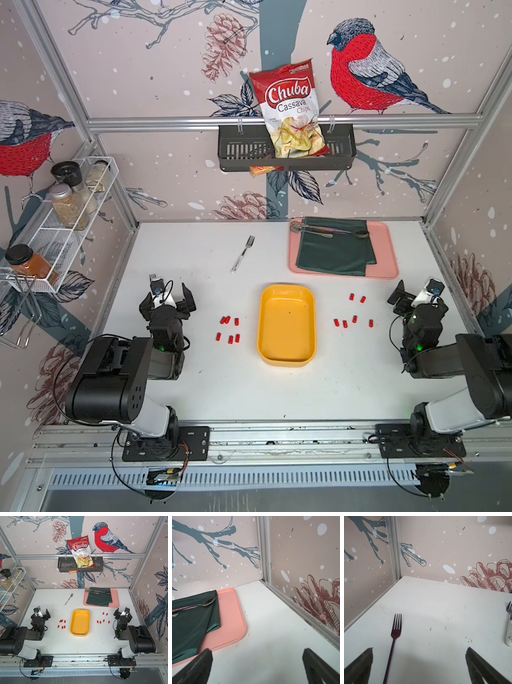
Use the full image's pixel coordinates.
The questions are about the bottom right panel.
Relative to the TCP, is the white-handled fork at pixel <510, 629> off to the right? -> Yes.
Measured only along the gripper's pointing direction, how far away from the fingertips is the white-handled fork at pixel <510, 629>? In m, please. -> Approximately 0.118 metres.
Align with the dark fork at pixel <395, 629>: left or right? -> Left.
How far past the fingertips, in the pointing direction, is the dark fork at pixel <395, 629>? In m, please. -> Approximately 0.123 metres.
